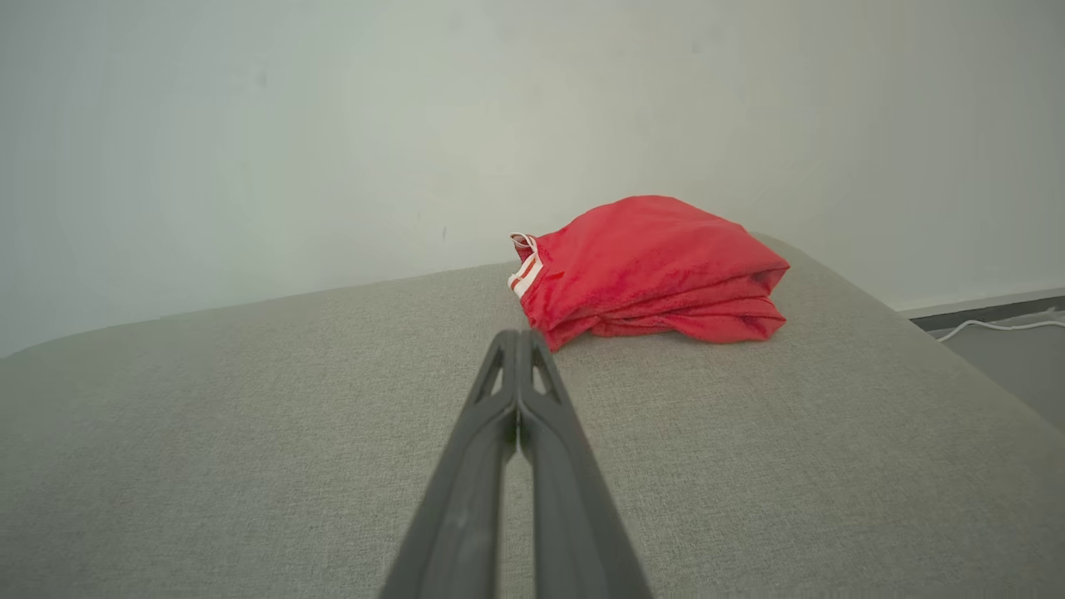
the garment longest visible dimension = 21 cm
